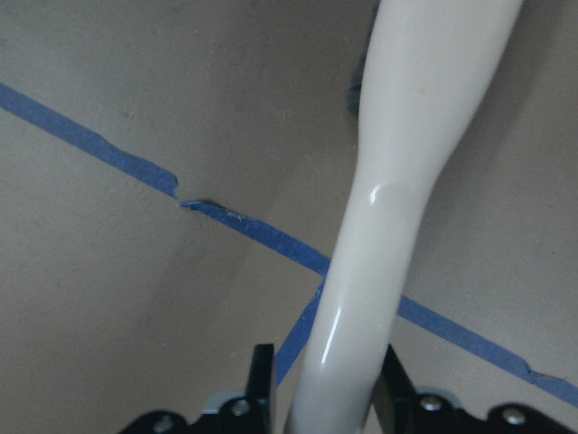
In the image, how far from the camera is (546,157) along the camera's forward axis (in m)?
0.177

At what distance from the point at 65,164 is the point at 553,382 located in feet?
0.835

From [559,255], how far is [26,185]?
0.797 ft

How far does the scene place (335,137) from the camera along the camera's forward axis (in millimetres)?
178

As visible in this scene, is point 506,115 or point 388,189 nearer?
point 388,189

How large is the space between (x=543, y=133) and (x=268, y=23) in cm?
12.2

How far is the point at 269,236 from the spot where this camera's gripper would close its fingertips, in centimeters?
6.2

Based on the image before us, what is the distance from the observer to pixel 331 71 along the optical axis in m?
0.171

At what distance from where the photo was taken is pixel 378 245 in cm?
12.6

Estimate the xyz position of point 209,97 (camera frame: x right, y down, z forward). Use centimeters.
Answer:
(-3.4, -5.1, 17.5)

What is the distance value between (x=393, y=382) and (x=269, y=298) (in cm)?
8.4

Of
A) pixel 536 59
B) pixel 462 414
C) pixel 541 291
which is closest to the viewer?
pixel 462 414

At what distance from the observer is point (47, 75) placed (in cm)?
17.5

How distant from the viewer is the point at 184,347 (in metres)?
0.210

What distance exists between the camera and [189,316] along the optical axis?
0.671ft

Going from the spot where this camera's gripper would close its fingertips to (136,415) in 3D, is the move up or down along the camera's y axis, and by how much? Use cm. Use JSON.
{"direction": "down", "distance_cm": 4.7}

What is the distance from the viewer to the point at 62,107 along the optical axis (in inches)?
7.03

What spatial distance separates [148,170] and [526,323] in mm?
189

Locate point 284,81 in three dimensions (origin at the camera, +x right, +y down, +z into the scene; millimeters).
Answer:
(-3, -56, 172)

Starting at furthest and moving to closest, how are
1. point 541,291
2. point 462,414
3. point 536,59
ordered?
1. point 541,291
2. point 536,59
3. point 462,414

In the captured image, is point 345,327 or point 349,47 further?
point 349,47

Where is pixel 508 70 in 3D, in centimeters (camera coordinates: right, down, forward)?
(8.7, -5.9, 16.7)

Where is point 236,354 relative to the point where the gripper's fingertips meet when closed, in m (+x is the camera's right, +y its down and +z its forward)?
(-0.039, 0.010, 0.049)

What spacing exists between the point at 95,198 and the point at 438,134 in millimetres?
148

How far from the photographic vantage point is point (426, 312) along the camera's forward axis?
19.9 cm

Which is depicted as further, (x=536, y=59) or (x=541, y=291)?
(x=541, y=291)

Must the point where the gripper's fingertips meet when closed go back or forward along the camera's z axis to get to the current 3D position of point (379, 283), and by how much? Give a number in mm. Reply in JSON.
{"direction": "back", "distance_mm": 33}
